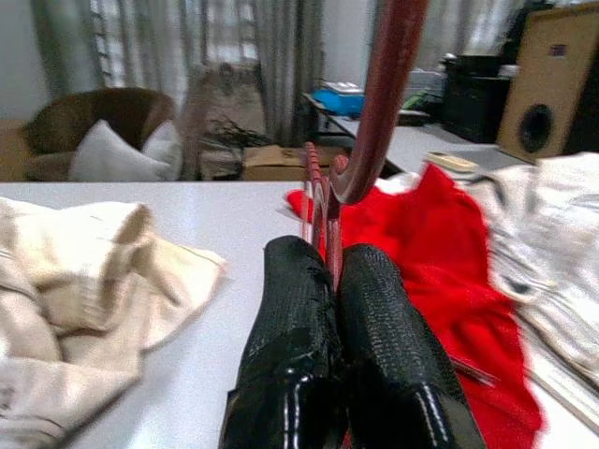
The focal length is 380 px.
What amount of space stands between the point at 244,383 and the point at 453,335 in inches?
11.84

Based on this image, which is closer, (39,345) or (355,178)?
(355,178)

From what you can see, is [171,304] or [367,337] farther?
[171,304]

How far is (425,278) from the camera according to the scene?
357 millimetres

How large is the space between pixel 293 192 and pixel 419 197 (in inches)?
9.10

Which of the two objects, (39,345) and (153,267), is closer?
(39,345)

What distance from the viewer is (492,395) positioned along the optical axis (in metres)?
0.231

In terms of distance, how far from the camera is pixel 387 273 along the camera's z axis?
0.078m

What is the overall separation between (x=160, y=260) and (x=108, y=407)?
15.6cm

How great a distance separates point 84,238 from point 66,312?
0.056m

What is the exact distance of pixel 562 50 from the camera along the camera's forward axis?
837 mm

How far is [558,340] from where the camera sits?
0.331 metres

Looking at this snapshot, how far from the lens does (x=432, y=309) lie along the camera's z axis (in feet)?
1.068

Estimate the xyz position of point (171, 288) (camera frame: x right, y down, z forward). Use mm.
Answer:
(-123, 64, 369)

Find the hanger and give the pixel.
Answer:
[386,104]

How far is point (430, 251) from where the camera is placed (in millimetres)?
384

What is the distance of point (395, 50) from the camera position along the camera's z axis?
0.052m

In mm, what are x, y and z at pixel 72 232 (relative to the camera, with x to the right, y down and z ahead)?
(-179, 8, 301)
